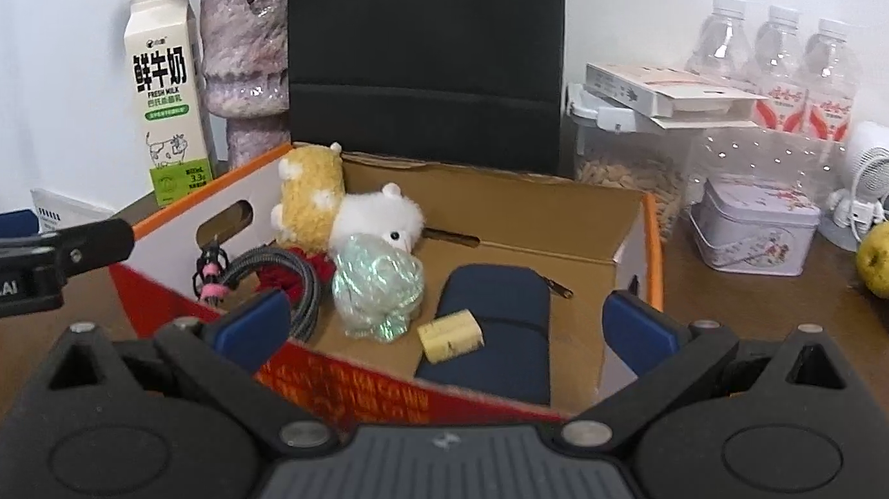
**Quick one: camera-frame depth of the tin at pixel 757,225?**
Looks like 33.2 cm.

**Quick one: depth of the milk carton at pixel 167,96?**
Looks like 42.5 cm.

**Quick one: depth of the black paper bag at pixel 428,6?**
Looks like 37.0 cm.

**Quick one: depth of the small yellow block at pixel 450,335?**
Looks like 24.3 cm.

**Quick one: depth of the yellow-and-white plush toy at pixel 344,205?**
Looks like 36.2 cm.

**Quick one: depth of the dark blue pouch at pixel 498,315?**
Looks like 27.3 cm.

